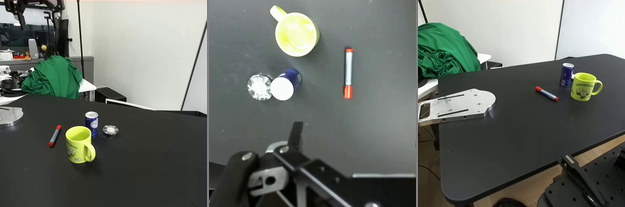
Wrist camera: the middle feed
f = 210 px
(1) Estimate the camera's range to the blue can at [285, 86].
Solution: 47.2cm.
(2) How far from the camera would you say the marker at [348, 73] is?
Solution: 54.0cm.
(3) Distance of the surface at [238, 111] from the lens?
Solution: 62.9cm.
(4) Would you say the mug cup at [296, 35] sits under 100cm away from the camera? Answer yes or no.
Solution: Yes.
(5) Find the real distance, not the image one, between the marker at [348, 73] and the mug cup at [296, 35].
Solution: 16.0cm.
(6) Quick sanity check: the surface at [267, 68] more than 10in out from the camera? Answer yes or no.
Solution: Yes.
